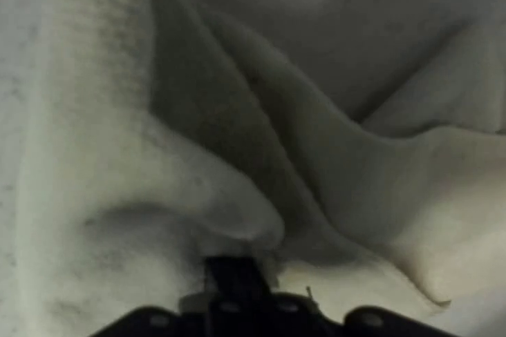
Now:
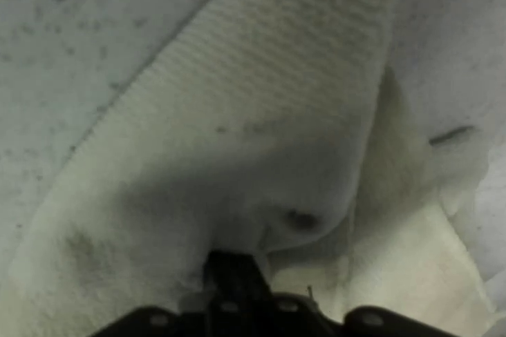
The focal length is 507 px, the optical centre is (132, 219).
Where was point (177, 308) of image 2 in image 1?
moved
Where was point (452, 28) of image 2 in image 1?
out of view
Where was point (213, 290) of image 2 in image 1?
on the gripper
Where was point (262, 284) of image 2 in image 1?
on the gripper
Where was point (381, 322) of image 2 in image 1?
on the gripper
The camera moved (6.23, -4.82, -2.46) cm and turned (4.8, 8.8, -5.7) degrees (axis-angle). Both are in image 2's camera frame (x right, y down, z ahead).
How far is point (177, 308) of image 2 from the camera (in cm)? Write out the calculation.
In image 1: it moved, so can't triangulate
Depth by eye ≈ 16.6 cm
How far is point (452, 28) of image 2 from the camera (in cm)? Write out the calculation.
In image 1: out of view, so can't triangulate
Depth by eye ≈ 14.0 cm
